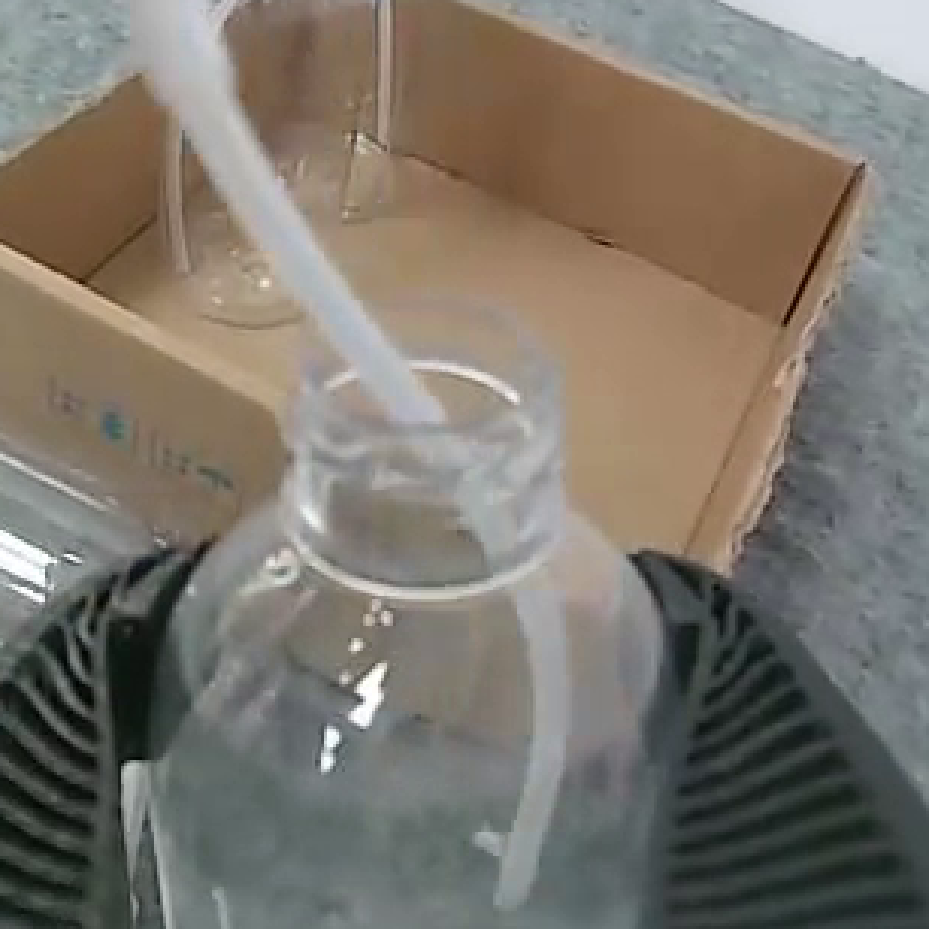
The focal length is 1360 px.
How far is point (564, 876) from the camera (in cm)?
10.6
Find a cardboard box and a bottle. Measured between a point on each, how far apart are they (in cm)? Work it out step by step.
Cardboard box: pixel (667, 231), depth: about 37.7 cm
Bottle: pixel (343, 700), depth: about 10.7 cm
Gap across the image: about 8.5 cm
Depth gap = 37.7 - 10.7 = 27.0 cm
Distance = sqrt(gap across the image^2 + depth gap^2) = sqrt(8.5^2 + 27.0^2) = 28.3 cm
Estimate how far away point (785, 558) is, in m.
0.311
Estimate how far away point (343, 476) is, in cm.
10.3
